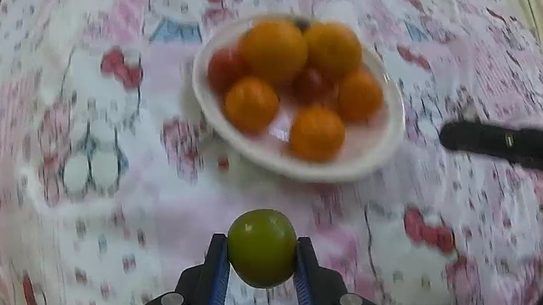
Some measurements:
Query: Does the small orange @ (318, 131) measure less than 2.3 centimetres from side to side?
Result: No.
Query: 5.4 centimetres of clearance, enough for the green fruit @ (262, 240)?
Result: Yes.
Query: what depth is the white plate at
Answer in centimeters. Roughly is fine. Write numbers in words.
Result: Twenty-four centimetres.
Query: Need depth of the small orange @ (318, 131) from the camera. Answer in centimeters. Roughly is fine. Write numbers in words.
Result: Twenty-two centimetres.
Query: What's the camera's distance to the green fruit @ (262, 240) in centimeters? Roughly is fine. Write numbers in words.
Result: Eleven centimetres.
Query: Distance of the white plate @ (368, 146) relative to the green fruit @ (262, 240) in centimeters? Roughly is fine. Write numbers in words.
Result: Seventeen centimetres.
